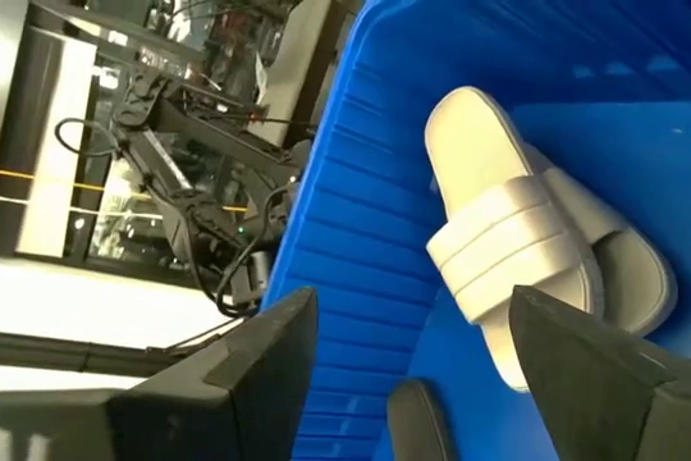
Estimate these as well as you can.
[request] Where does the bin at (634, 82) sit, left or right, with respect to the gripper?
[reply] The answer is right.
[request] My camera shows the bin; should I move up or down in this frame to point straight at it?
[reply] Up.
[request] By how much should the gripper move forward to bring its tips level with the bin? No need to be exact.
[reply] That'd be 239 millimeters.
